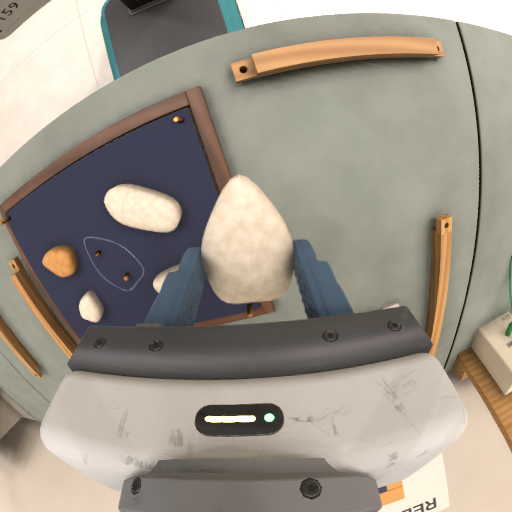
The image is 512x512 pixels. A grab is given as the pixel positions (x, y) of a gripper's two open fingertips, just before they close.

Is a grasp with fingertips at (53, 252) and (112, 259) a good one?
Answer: No

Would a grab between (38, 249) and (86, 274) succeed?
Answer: Yes

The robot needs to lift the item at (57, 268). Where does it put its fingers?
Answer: [[54, 238], [67, 279]]

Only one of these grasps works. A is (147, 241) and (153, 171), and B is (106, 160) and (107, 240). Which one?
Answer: A

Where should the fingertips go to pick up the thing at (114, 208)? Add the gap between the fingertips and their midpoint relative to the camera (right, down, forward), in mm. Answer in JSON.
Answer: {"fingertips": [[139, 234], [148, 176]], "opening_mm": 60, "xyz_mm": [-106, -46, 228]}

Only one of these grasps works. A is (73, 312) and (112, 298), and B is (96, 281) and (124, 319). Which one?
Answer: A

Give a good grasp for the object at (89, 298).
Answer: [[76, 297], [110, 311]]

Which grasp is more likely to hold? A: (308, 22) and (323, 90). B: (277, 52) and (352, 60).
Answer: A

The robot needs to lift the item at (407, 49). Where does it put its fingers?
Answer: [[335, 32], [348, 72]]

